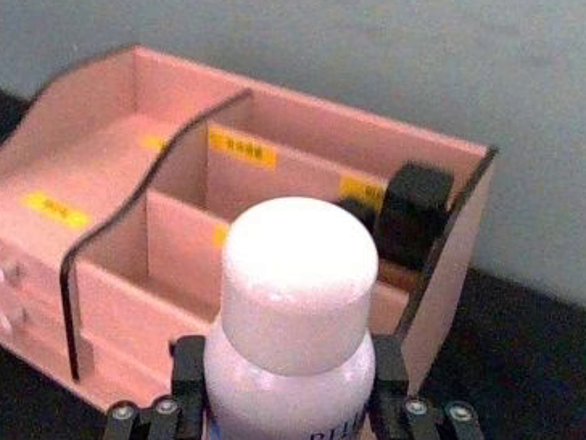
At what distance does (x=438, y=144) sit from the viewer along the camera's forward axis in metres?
0.379

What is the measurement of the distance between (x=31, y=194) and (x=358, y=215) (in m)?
0.205

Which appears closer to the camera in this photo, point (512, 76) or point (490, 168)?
point (490, 168)

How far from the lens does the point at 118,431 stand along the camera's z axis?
132 millimetres

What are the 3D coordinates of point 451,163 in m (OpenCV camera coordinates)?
(0.094, -0.034, 0.380)

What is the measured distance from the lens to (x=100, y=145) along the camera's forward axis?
445mm

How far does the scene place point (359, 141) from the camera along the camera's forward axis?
1.328 ft

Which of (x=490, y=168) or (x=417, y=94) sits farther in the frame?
(x=417, y=94)

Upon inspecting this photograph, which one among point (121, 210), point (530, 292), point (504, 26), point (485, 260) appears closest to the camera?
point (121, 210)

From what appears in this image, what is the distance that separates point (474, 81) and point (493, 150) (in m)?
0.103

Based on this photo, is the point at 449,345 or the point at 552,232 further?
the point at 552,232

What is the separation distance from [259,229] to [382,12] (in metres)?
0.365

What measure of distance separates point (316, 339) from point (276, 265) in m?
0.018

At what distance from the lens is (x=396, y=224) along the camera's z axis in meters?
0.309

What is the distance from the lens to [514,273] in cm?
51.0

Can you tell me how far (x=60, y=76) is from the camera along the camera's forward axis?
0.412 metres

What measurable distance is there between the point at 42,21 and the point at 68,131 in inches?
10.28

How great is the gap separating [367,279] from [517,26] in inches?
13.64

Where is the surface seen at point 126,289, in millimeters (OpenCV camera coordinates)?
(-83, 34, 314)

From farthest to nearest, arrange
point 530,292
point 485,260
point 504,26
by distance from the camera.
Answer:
point 485,260, point 530,292, point 504,26

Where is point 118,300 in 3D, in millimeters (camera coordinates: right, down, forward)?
(-88, 40, 321)

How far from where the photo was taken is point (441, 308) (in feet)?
1.214

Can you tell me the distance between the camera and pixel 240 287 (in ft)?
0.431
